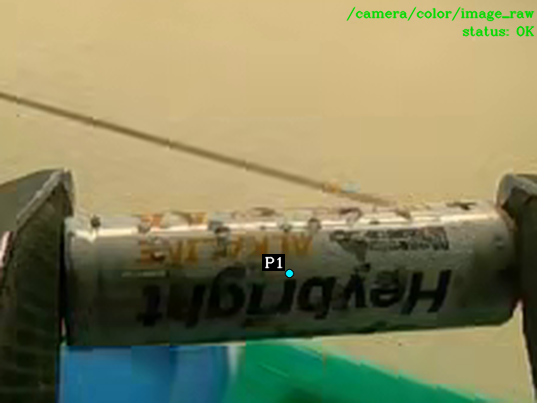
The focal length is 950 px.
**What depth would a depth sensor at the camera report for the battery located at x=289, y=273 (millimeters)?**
Roughly 96 millimeters

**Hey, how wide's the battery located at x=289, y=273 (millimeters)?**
Roughly 13 millimeters

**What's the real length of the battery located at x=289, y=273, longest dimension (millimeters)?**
Roughly 46 millimeters

